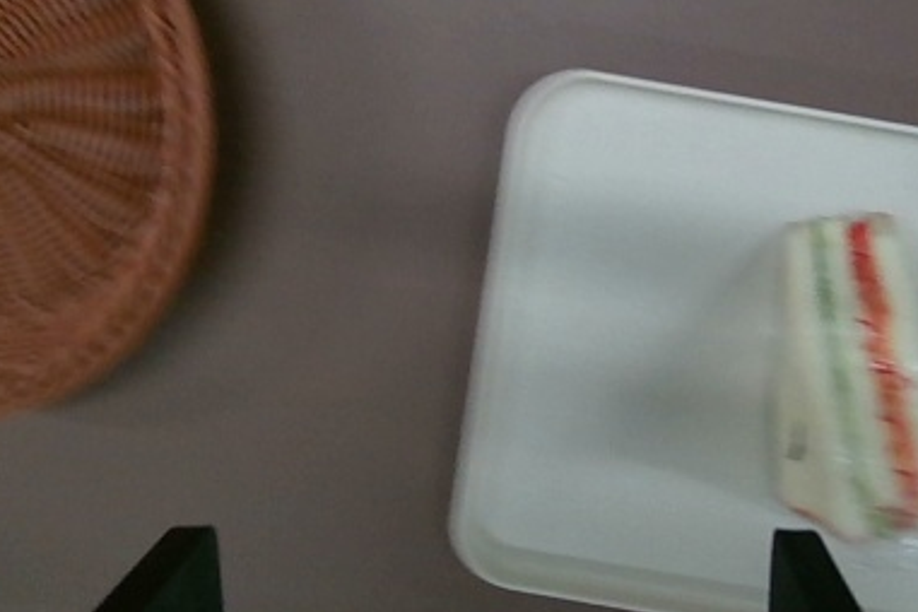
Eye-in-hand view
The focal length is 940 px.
**For a straight-on approach to the round reddish-brown wicker basket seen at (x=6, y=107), what lateral and vertical repositioning does the gripper need first?**
9.9in to the left; 2.7in up

**How far in the gripper's pointing direction does the round reddish-brown wicker basket lie beyond the fingertips?**
11.4in

